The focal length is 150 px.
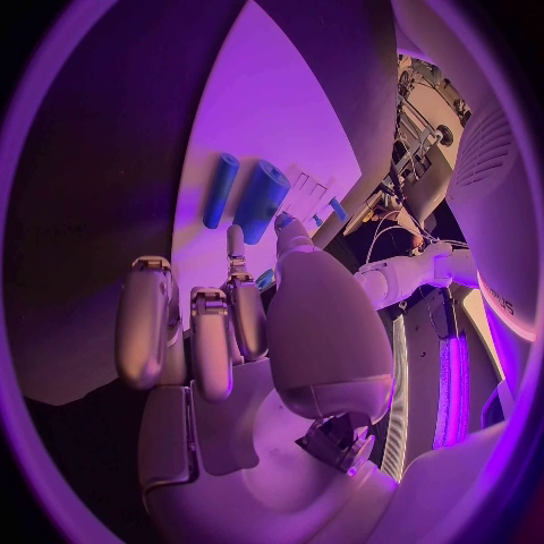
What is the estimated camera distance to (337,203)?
272 mm

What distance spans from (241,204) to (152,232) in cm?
7.9

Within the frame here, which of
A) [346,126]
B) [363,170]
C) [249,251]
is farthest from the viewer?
[363,170]

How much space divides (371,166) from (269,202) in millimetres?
382

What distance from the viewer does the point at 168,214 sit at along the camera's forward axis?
10.0 centimetres

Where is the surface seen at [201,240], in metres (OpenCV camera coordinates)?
(-0.068, -0.025, 0.144)

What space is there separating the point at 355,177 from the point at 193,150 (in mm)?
354

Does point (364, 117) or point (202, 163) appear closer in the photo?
point (202, 163)

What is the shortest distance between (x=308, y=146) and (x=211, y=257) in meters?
0.152

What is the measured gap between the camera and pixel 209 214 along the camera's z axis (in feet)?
0.363

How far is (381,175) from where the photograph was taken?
0.462 metres

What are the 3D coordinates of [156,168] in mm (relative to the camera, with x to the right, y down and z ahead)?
(-68, -51, 71)

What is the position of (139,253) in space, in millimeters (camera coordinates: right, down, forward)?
(-108, -12, 101)

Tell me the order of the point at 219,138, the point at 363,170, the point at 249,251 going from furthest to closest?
the point at 363,170 → the point at 249,251 → the point at 219,138

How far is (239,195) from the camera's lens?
13.6 cm

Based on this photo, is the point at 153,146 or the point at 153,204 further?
the point at 153,204

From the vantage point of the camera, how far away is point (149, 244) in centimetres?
10.4

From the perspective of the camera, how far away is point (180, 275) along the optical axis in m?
0.158

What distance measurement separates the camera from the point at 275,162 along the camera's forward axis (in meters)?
0.131

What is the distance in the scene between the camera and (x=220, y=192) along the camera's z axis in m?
0.099

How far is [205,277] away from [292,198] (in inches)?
5.50

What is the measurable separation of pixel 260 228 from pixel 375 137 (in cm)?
29.5

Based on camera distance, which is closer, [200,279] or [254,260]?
[200,279]
